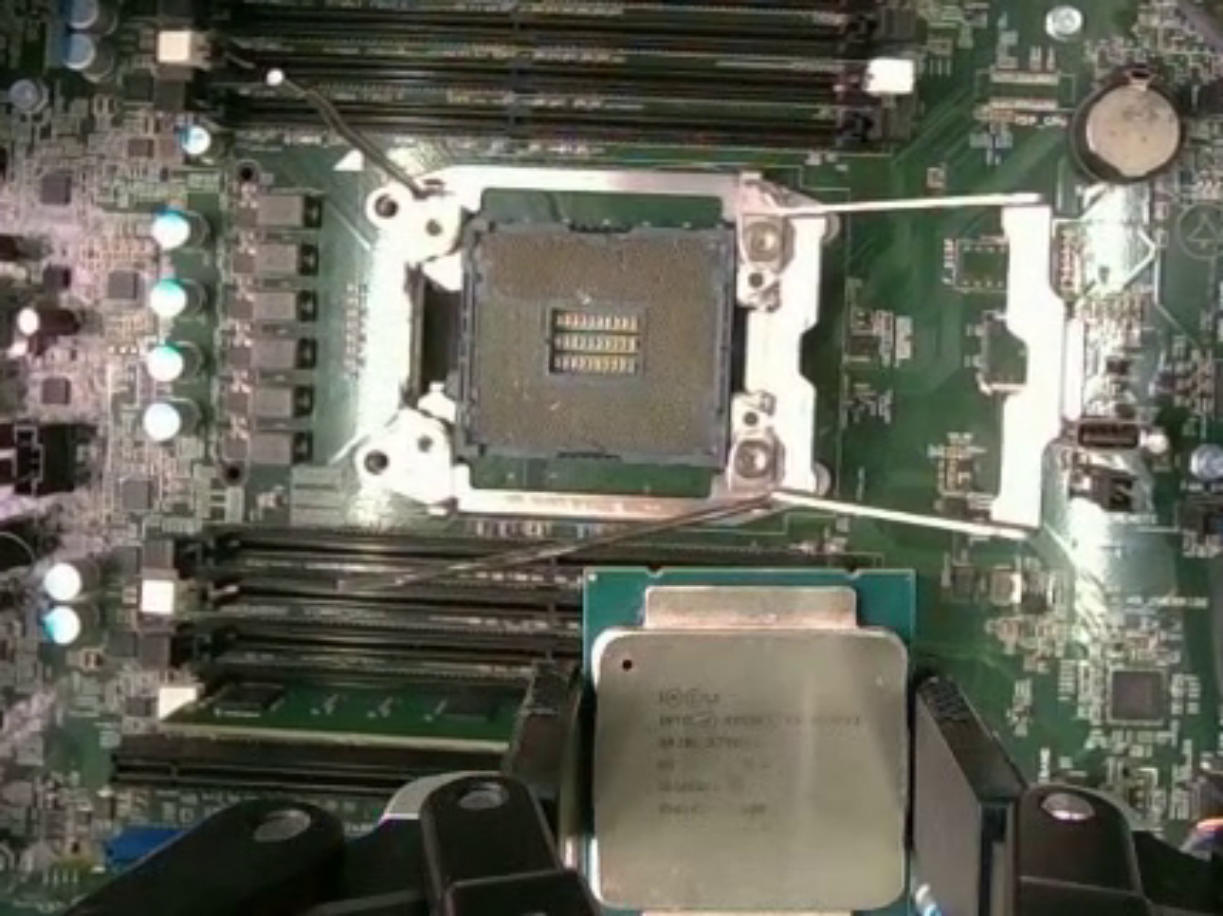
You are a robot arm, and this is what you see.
How much is the width of the open socket? Don't use digits. Four inches.
Which is nearer in depth, the motherboard or the cpu? The cpu.
